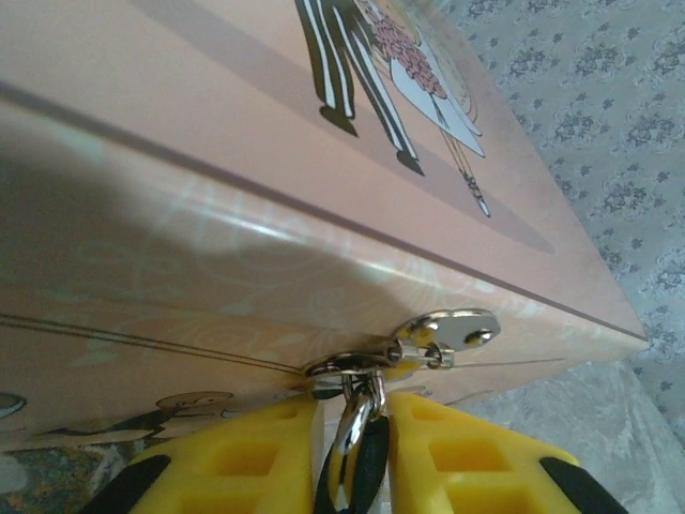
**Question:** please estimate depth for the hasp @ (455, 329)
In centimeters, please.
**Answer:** 6.7

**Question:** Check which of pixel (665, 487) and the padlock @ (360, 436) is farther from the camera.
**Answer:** pixel (665, 487)

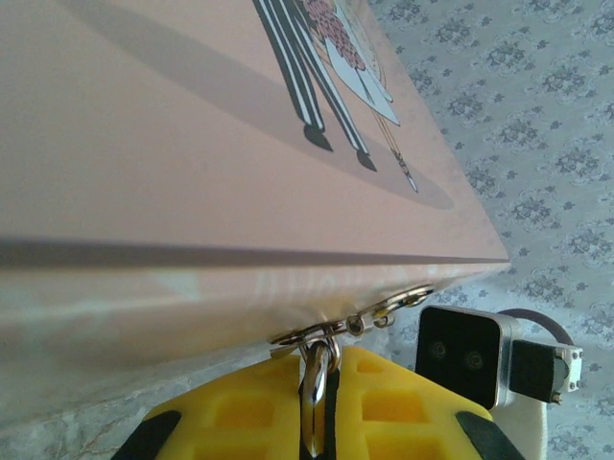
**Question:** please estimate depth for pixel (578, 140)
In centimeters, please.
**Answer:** 52.0

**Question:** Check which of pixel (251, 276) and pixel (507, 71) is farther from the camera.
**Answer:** pixel (507, 71)

